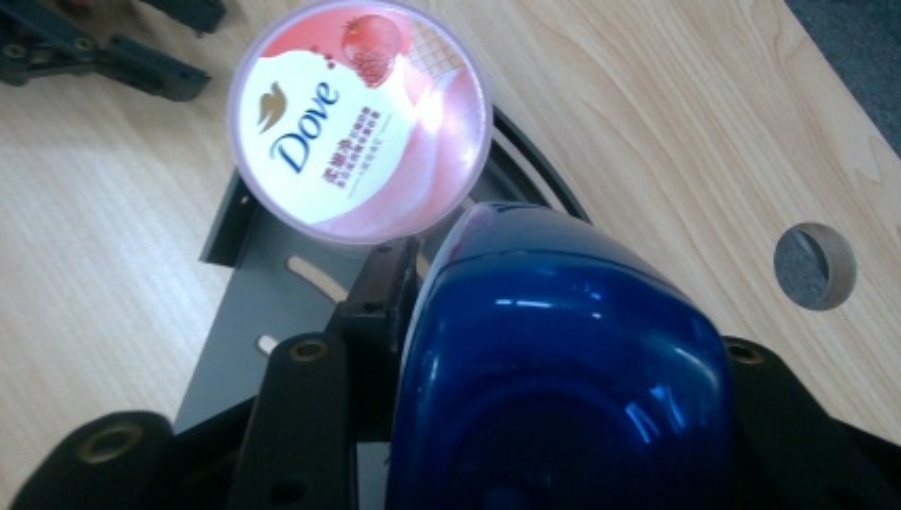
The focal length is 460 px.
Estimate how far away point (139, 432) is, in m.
0.060
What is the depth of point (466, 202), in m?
0.242
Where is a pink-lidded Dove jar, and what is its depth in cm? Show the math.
Location: (362, 103)
Edges: (230, 124), (491, 124)
Apparent size = 491 - 230 = 261 px
Real size ≈ 9.5 cm
Distance = focal length × real size / apparent size = 460 × 9.5 / 261 = 16.7 cm
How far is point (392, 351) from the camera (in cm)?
8.1
